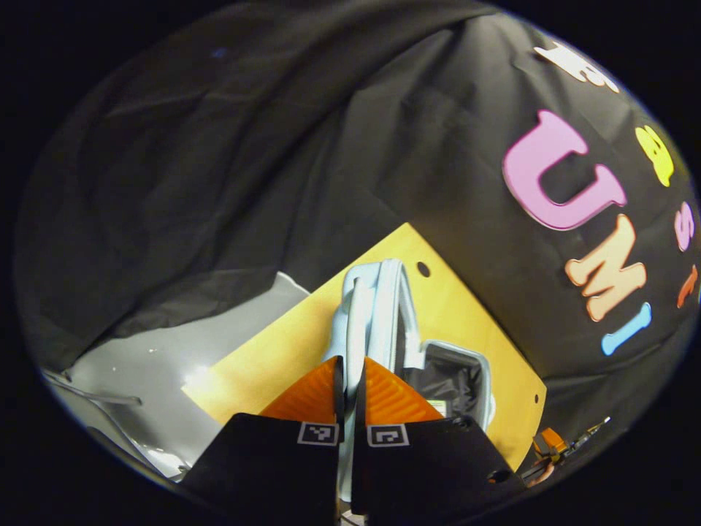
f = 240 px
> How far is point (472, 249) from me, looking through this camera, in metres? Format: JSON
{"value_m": 0.659}
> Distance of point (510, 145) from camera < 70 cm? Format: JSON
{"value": true}
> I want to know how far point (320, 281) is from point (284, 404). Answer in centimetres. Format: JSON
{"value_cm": 101.2}
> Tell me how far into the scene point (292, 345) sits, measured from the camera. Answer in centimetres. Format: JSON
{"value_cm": 31.2}
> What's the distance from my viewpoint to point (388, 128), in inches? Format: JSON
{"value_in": 23.0}
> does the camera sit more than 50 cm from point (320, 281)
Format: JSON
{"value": true}
